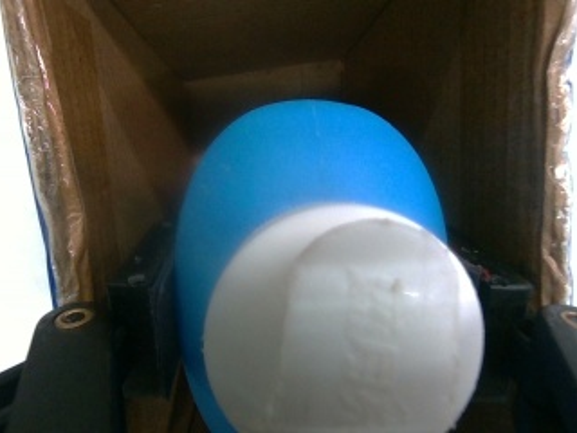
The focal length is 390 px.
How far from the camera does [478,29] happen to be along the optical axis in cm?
9.0

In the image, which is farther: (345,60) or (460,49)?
(345,60)

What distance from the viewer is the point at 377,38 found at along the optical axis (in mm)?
152

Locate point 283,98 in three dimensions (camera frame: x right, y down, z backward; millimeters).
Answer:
(-3, -67, -221)

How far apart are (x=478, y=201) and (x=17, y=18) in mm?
90

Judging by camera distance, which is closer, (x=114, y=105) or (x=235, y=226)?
(x=235, y=226)

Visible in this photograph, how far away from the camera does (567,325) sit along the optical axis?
2.57 inches

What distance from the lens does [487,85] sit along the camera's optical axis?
0.089 metres

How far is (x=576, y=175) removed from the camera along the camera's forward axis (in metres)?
0.248

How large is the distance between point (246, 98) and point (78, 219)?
163 mm

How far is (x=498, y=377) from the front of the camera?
0.240ft

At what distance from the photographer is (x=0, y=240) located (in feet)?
0.712

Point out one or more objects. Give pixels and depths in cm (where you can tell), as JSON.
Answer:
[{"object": "blue bottle", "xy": [312, 217]}, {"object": "white cap", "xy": [343, 325], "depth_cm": 5.5}, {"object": "box", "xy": [49, 181], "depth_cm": 6.5}]

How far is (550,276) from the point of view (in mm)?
67

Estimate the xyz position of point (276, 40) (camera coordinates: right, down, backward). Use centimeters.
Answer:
(-0.5, -7.5, -16.7)

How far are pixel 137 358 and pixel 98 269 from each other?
17 mm

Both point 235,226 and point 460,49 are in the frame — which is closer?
point 235,226
